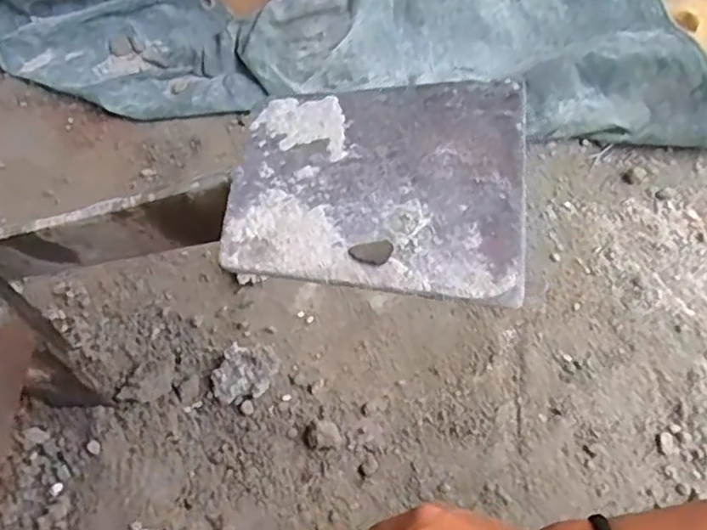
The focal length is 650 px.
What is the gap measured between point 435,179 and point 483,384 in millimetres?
335

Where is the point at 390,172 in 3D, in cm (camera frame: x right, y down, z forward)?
(1.9, -4.8, 33.8)

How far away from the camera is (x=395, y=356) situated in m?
0.642

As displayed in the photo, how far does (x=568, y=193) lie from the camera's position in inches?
28.49

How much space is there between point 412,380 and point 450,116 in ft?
1.108

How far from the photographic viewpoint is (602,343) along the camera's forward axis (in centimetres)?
63.2

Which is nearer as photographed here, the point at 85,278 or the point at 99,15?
the point at 85,278

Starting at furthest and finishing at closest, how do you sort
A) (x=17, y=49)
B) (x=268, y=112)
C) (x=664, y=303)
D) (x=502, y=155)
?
(x=17, y=49), (x=664, y=303), (x=268, y=112), (x=502, y=155)

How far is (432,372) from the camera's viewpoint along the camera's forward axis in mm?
629

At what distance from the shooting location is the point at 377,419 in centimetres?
60.9

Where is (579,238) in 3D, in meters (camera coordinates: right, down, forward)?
(0.239, -0.028, 0.690)

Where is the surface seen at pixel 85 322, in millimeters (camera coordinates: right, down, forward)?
(-270, 58, 657)

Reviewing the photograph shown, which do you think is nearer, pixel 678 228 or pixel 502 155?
pixel 502 155

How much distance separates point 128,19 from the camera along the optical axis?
0.827 meters

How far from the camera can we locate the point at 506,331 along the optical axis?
2.109 ft

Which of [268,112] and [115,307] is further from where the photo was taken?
[115,307]

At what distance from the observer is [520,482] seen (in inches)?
22.27

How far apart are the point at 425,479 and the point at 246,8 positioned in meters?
0.604

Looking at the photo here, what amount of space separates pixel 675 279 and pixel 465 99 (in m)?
0.418

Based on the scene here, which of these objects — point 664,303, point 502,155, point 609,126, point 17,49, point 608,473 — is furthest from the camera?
point 17,49

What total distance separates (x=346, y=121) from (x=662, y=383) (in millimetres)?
432

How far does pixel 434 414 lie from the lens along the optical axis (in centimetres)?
60.8

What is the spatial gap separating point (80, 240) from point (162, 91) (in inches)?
15.97
